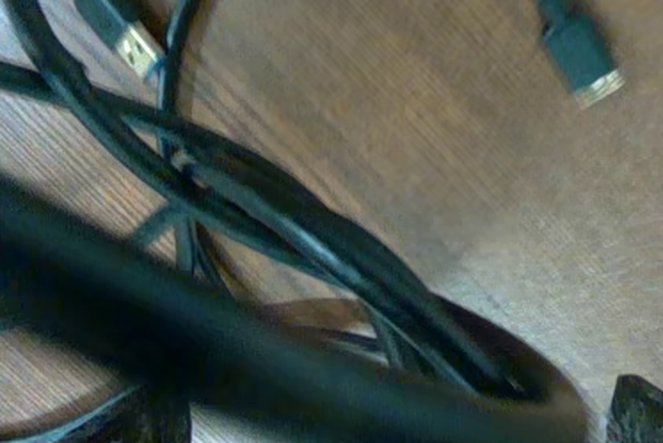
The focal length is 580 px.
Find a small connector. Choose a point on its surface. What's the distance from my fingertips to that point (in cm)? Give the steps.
Where the fingertips would meet: at (398, 402), depth ≈ 9.5 cm
Small connector: at (573, 38), depth ≈ 17.3 cm
Forward = object depth - fingertip depth = 17.3 - 9.5 = 7.8 cm
Right of the fingertips ≈ 5.2 cm
Down from the fingertips ≈ -8.1 cm
Total distance = √(forward² + right² + down²) = √(7.8² + 5.2² + (-8.1)²) = 12.4 cm
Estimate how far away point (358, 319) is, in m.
0.20
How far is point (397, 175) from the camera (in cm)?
19.1
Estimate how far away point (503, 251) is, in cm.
19.6
